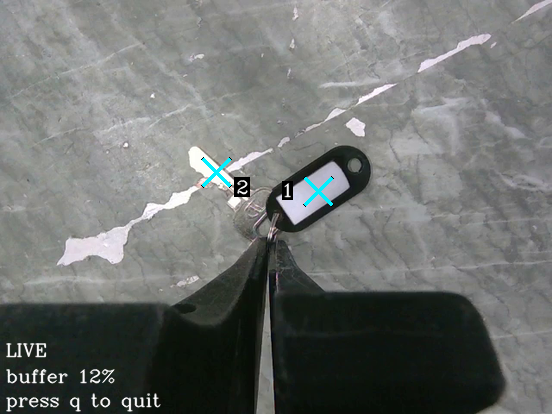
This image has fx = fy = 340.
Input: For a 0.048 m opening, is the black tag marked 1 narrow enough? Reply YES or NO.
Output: YES.
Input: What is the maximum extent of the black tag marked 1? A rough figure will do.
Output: Approximately 0.04 m.
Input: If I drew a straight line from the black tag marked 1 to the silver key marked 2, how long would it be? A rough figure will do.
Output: Approximately 0.05 m.
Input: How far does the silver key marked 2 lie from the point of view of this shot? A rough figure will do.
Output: Approximately 0.15 m.
